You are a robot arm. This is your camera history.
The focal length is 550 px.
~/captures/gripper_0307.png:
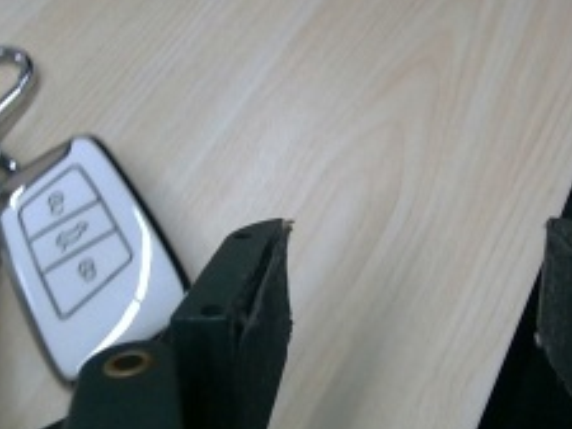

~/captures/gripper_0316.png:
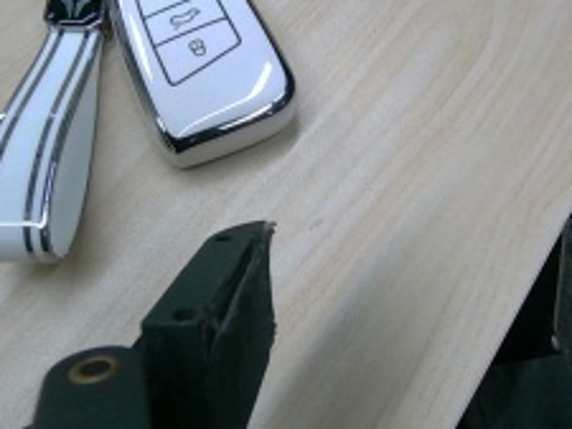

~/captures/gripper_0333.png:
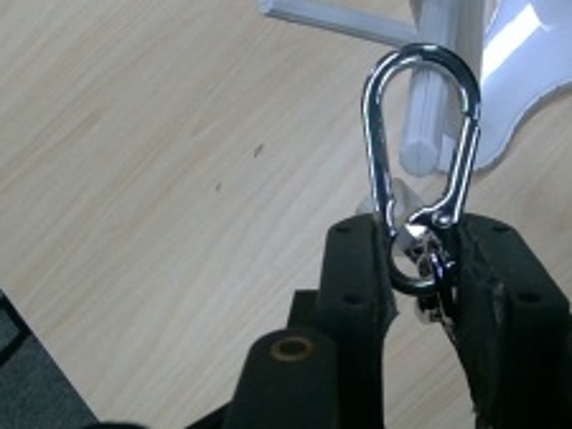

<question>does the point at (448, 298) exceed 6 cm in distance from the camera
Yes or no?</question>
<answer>yes</answer>
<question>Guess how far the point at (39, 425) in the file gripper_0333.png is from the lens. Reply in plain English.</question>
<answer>Somewhere near 114.2 cm.</answer>
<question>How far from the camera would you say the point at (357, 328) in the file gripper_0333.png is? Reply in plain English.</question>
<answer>I'd say 7.6 cm.</answer>
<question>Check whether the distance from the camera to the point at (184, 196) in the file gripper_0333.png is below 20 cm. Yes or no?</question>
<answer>no</answer>
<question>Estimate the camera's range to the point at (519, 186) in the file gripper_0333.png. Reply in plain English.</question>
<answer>Its depth is about 28.9 cm.</answer>
